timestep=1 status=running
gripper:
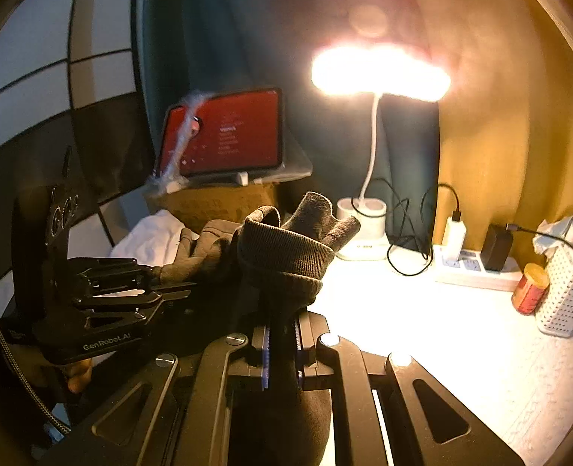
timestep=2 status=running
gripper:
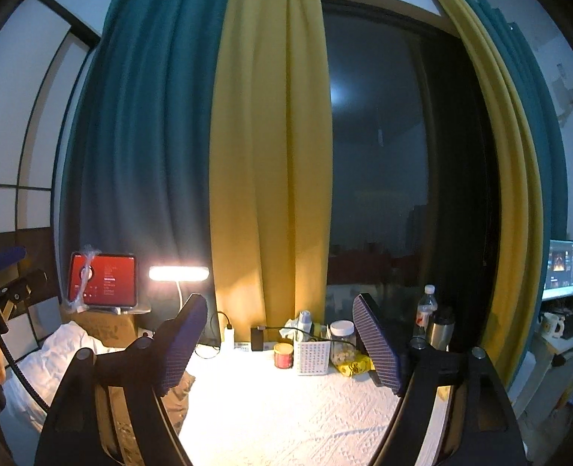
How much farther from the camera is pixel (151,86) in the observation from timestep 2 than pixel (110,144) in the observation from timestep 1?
4.3 inches
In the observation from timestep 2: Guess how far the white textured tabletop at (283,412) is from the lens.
about 15.8 inches
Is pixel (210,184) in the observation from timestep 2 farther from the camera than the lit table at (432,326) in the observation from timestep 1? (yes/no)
yes
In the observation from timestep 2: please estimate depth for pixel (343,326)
about 22.2 inches
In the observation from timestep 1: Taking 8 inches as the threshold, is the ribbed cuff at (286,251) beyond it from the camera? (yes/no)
no
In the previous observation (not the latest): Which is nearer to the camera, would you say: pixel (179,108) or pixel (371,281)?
pixel (371,281)
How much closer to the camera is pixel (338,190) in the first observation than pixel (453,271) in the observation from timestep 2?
14.3 inches
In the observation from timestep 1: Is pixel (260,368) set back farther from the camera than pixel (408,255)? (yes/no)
no
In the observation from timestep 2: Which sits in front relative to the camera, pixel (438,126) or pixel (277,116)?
pixel (277,116)
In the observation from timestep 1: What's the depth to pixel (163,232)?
about 14.2 inches
